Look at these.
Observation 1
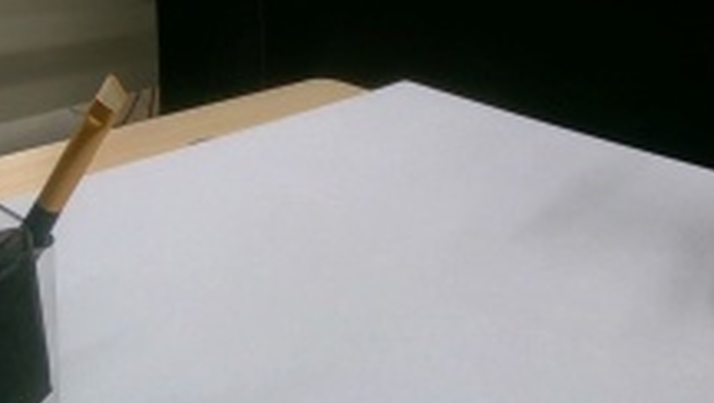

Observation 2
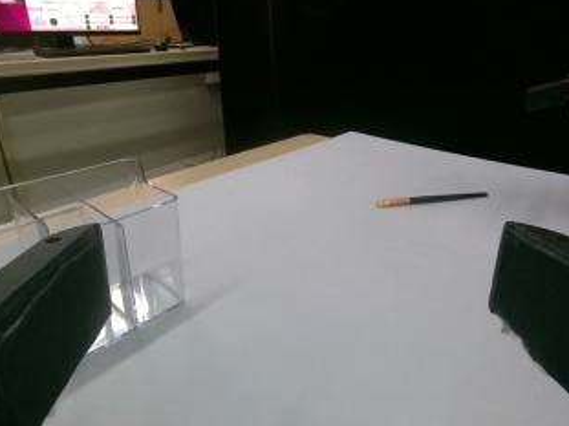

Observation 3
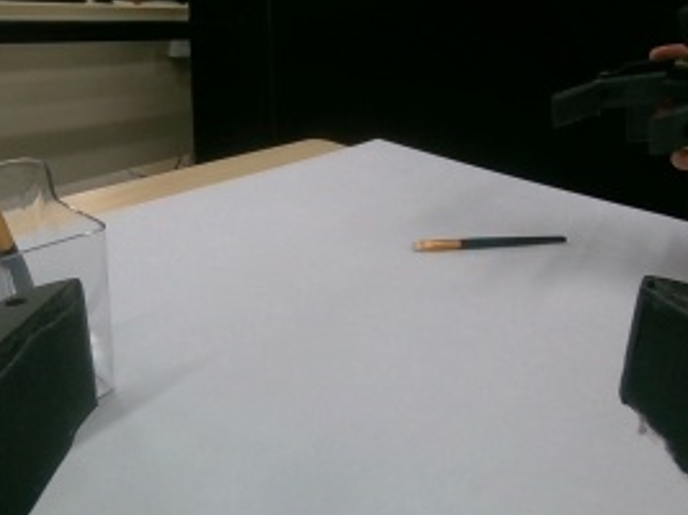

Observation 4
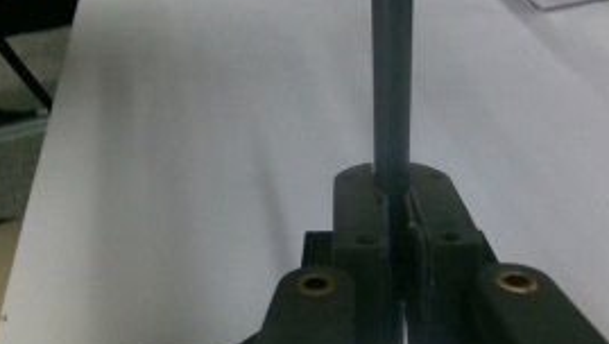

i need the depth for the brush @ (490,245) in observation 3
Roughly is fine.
Approx. 19 inches
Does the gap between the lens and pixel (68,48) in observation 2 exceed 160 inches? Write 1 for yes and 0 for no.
0
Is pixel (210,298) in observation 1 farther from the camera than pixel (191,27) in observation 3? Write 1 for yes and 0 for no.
0
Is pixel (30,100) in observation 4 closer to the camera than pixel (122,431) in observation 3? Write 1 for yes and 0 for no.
0
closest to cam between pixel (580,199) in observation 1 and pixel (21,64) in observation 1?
Pixel (580,199) in observation 1
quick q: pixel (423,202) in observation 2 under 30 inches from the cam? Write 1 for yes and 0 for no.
1
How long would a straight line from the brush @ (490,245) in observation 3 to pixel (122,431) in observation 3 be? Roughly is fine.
Approx. 13 inches
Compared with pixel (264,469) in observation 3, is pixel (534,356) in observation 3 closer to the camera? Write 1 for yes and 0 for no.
0
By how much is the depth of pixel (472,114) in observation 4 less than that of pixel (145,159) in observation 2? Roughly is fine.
59 inches
